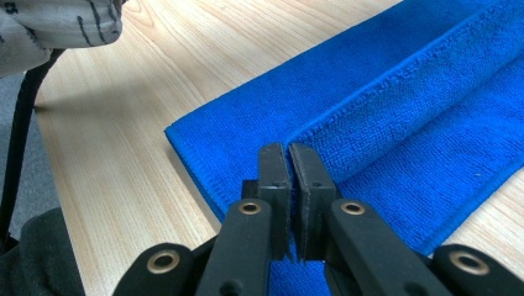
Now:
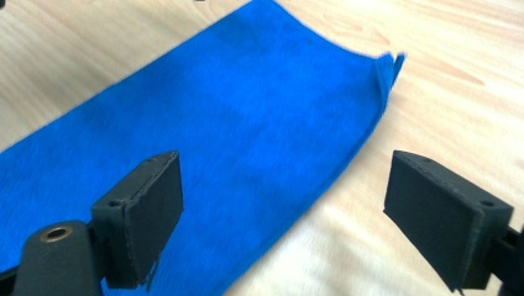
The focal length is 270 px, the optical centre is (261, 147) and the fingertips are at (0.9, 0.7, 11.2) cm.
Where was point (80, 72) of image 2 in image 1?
[312, 28]
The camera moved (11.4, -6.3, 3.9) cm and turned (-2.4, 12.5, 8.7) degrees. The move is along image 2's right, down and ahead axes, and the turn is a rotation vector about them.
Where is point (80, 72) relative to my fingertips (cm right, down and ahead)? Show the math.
In image 1: (312, 28)
Lens distortion: small
With the camera's turn undone = (312, 28) rotated by (2.4, -12.5, -8.7) degrees = (234, 14)
Parallax in x = 234 - 80 = 154 px
Pixels from centre = 234 - 261 = -27 px
Depth = (focal length · move right - pixels from centre · move ahead) / parallax = (270 · 11.4 - (-27) · 3.9) / 154 = (3078 - (-105.3)) / 154 = 3183.3 / 154 = 20.7 cm
Right of the camera ≈ -14.0 cm
Down from the camera ≈ -5.9 cm
From the fingertips = (right, down, depth) - fingertips = (-14.0, -5.9, 20.7) - (0.9, 0.7, 11.2) = (-14.9, -6.6, 9.5) cm
Between the fingers? no
